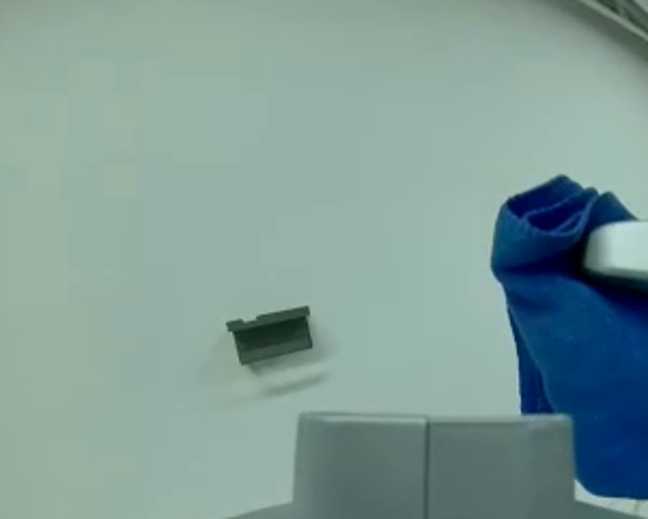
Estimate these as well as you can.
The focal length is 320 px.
What is the distance between the camera and the spot at pixel (x=580, y=89)? I need it in millimeters.
About 1175 mm

Looking at this photo, what's the depth of the spot at pixel (x=494, y=397)? I need it in millimeters.
About 818 mm

Would you say the spot at pixel (x=442, y=317) lies more than 350 mm from where the camera is?
Yes

Of the spot at pixel (x=349, y=449) and the spot at pixel (x=212, y=250), which sits deeper in the scene?
The spot at pixel (x=212, y=250)

whats closer to the camera the spot at pixel (x=528, y=207) or the spot at pixel (x=491, y=412)
The spot at pixel (x=528, y=207)

